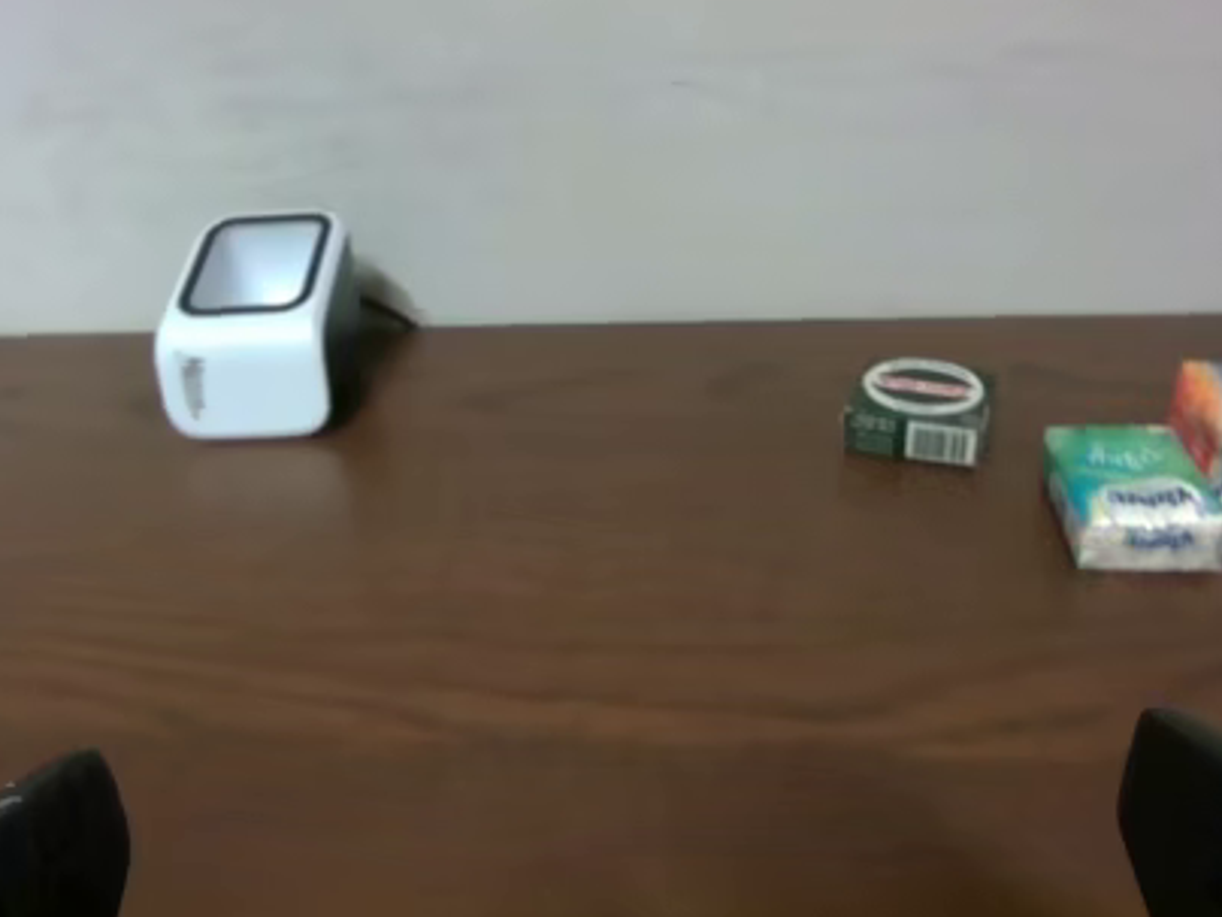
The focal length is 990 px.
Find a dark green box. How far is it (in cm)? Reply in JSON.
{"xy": [921, 400], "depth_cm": 45.7}
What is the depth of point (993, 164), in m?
0.55
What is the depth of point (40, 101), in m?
0.57
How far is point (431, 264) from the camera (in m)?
0.60
